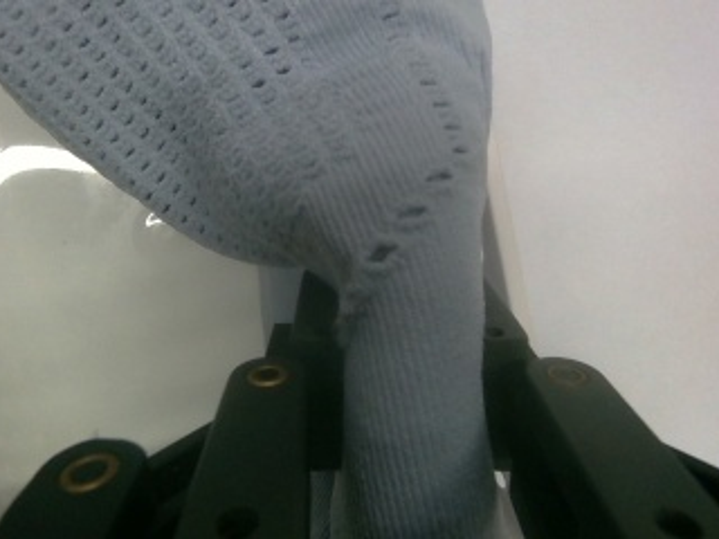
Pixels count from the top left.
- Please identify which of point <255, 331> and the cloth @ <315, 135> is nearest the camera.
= cloth @ <315, 135>
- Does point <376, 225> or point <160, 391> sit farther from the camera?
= point <160, 391>
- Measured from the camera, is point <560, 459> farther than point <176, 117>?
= No
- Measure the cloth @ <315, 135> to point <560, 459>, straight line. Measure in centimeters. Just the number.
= 5.9
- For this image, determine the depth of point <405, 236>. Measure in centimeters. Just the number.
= 7.6
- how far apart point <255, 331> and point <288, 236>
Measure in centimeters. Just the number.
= 13.7
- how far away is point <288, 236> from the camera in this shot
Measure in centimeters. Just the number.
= 8.7
